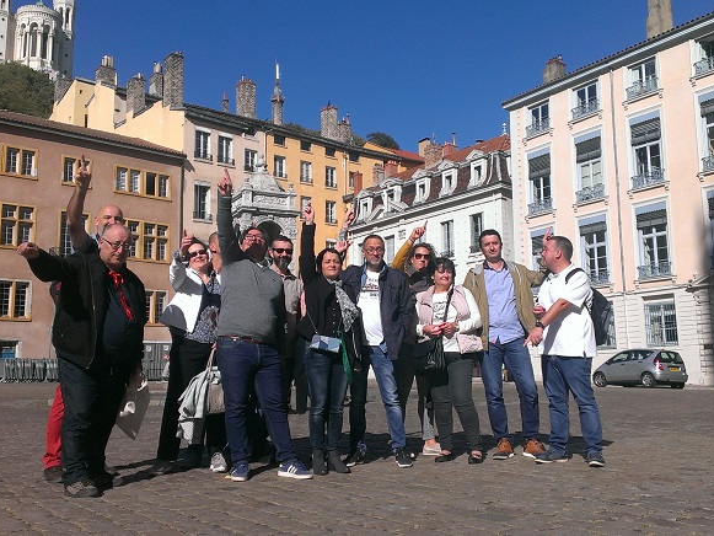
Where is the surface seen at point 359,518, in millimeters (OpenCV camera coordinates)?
(14, 1516, 4243)

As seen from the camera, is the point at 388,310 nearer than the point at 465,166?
Yes

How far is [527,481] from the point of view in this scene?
18.1 feet

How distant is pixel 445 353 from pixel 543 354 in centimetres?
95

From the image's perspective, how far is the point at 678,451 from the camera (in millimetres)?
7275

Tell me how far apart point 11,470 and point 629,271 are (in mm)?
31777

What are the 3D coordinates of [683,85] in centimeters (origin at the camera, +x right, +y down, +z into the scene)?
(1474, -824, 3222)

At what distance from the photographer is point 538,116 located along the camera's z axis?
3936 cm

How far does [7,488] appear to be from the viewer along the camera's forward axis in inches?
201

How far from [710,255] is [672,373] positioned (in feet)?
22.7

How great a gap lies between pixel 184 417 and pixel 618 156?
107ft

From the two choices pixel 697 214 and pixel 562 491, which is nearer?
pixel 562 491

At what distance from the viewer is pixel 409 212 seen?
46748mm

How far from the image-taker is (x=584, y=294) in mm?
6542

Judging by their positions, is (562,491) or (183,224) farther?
(183,224)

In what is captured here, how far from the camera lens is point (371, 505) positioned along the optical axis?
4602 mm

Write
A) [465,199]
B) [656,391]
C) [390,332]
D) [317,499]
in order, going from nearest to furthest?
[317,499], [390,332], [656,391], [465,199]

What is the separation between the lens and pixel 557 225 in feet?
122

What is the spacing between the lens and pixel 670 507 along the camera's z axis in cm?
459

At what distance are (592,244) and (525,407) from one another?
30.6m

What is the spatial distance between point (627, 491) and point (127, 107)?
51.0 metres

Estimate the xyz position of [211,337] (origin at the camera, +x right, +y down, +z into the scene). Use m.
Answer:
(-1.30, 0.62, 6.20)

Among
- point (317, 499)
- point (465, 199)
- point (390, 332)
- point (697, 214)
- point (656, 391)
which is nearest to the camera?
point (317, 499)
